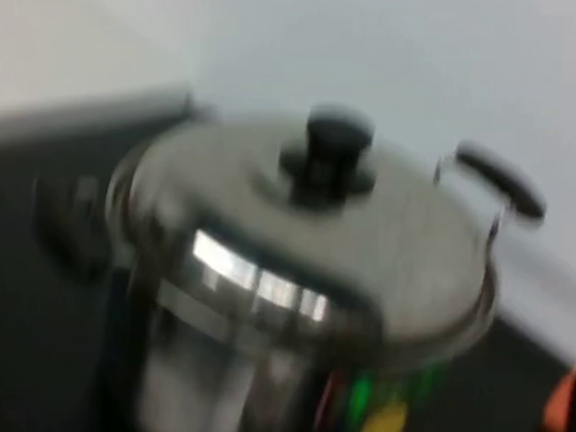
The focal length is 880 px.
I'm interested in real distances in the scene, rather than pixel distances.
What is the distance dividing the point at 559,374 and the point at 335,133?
0.309 meters

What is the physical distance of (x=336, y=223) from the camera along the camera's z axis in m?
0.467

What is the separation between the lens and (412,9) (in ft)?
2.375

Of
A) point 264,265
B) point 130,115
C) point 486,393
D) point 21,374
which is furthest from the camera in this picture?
point 130,115

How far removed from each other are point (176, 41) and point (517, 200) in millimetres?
493

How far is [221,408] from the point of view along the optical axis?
1.501ft

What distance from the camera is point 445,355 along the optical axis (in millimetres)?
458

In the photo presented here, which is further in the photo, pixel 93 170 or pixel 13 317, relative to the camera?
pixel 93 170

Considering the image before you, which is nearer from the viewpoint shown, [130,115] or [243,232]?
[243,232]

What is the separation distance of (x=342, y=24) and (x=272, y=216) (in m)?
0.369

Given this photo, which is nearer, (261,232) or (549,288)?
(261,232)

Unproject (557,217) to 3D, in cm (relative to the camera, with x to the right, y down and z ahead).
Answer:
(20.6, 0.1, 67.8)

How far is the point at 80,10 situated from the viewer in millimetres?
1002

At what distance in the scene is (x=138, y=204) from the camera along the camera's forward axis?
46.5cm

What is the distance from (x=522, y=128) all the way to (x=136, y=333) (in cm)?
35.6

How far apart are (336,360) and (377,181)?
129mm

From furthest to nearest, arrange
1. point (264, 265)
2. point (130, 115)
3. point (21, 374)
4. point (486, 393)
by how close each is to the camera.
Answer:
point (130, 115) → point (486, 393) → point (21, 374) → point (264, 265)

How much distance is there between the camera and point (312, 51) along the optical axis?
813 millimetres

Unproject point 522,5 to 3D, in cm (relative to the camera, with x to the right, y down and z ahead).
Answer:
(17.4, -15.7, 65.5)

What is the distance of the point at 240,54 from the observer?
88.1 cm

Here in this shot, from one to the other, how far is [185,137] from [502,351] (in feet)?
1.019

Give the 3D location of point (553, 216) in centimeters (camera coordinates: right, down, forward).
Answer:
(20.3, 0.0, 67.9)

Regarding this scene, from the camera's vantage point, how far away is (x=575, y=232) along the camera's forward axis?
0.670 metres
